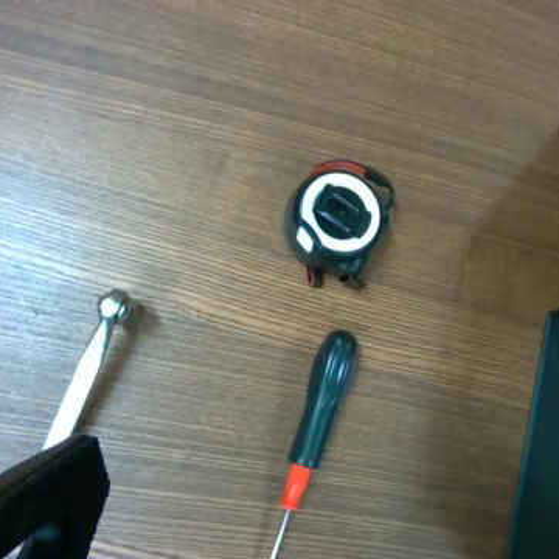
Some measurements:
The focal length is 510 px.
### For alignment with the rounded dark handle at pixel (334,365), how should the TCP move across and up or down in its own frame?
0.6 centimetres left, then 9.2 centimetres down.

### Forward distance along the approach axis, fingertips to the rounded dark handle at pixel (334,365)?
15.8 centimetres.

